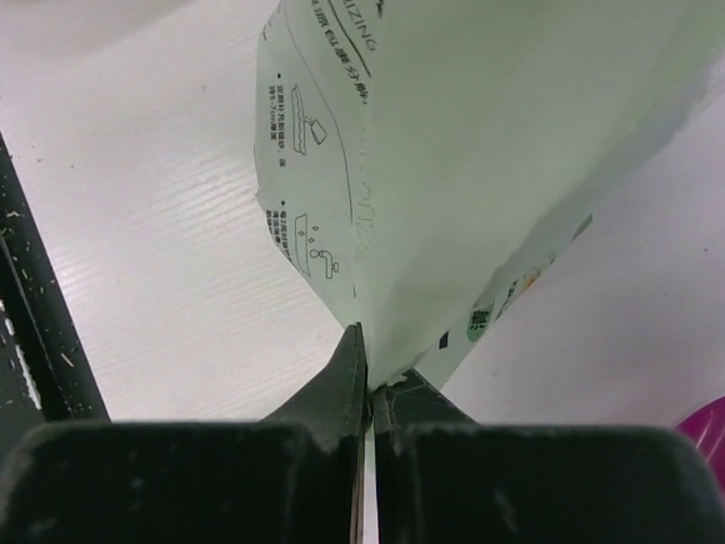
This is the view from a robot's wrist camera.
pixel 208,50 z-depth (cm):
31.9
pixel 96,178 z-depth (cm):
33.6
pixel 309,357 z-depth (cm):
30.9
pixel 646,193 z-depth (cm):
27.2
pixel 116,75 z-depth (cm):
33.2
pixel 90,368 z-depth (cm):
34.1
